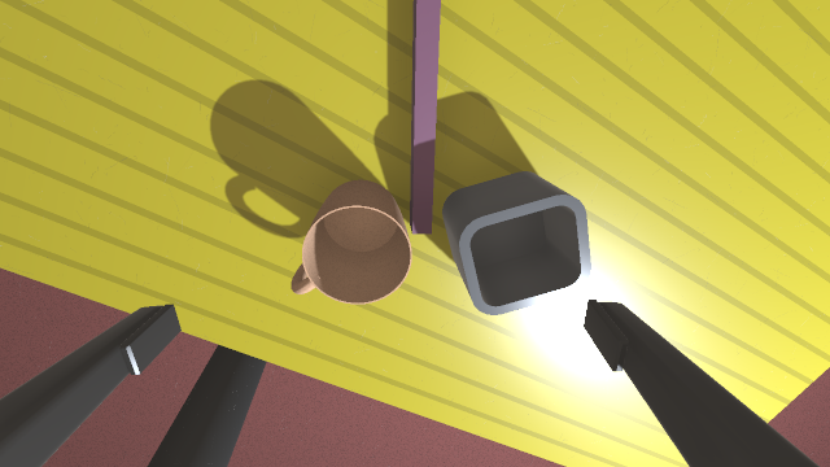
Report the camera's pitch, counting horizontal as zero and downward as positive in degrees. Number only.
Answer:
67
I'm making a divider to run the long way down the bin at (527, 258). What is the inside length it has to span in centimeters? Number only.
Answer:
8.2
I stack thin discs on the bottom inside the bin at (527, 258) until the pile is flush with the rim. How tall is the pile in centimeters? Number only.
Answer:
6.8
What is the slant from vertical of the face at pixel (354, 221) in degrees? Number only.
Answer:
90
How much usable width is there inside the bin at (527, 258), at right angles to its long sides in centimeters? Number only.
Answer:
7.2
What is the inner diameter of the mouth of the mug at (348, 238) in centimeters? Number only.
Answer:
7.5
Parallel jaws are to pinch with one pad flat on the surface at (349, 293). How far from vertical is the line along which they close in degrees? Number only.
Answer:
89
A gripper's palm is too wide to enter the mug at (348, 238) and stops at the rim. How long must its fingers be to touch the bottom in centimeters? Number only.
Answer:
8.3
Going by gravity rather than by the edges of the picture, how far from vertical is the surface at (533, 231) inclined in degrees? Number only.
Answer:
90
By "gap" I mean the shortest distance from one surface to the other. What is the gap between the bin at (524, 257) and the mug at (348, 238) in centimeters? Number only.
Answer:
3.6
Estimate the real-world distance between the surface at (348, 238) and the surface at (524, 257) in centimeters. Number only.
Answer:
16.9
